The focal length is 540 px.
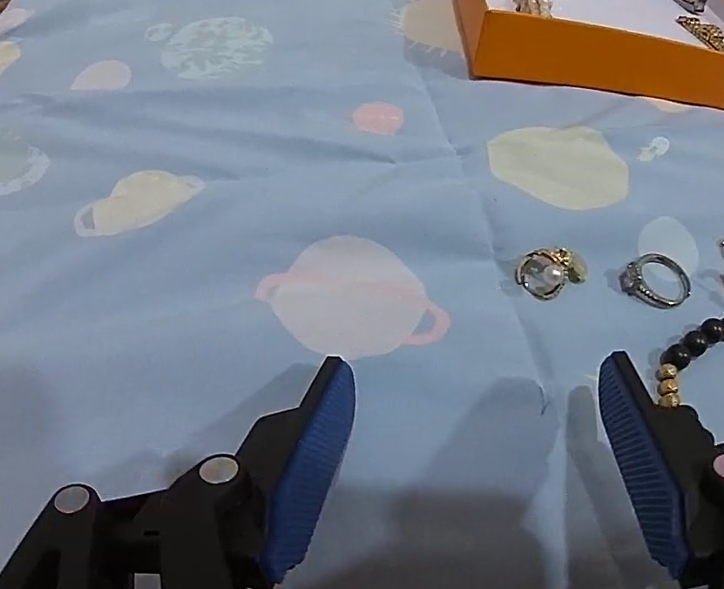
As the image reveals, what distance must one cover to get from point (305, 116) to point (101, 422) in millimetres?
128

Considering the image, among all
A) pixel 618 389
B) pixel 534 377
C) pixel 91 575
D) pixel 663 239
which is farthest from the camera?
pixel 663 239

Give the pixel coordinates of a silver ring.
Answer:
(657, 279)

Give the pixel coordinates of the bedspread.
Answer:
(169, 225)

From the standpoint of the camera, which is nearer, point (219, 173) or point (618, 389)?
point (618, 389)

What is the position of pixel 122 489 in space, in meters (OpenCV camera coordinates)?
(-0.061, 0.049, 0.117)

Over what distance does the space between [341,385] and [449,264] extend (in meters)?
0.06

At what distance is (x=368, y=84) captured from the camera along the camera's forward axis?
0.20m

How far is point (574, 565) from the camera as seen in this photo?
0.354 ft

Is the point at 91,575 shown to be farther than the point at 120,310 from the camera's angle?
No

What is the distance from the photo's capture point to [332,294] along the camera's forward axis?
14.9cm

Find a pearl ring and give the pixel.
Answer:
(548,273)

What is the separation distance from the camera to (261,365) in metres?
0.14

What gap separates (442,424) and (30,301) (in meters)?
0.13

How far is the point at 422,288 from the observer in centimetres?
15.1

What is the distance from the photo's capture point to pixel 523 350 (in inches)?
5.50

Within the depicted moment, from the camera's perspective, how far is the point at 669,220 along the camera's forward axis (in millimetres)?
166

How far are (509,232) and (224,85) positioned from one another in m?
0.13

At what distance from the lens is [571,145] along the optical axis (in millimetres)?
185

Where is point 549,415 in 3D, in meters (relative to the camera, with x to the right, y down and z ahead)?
(0.047, 0.032, 0.129)

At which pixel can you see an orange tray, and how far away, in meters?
(648, 74), 0.197 meters
